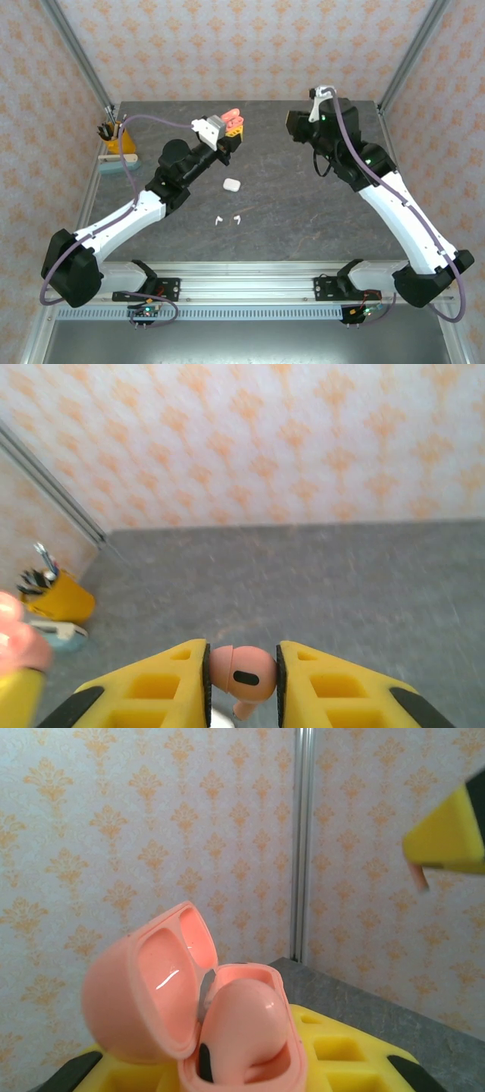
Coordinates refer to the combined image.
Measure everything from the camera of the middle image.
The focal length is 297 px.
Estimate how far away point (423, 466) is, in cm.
49.9
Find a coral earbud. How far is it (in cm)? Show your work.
Position in the image: (245, 672)
Endpoints: (225, 646), (263, 701)
Span in the image = √((263 - 225)² + (701 - 646)²) = 67 px
Physical span ≈ 1.9 cm
Depth = focal length · physical span / span in the image = 297 · 1.9 / 67 = 8.4 cm
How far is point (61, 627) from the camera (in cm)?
62.3
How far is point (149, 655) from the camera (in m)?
0.563
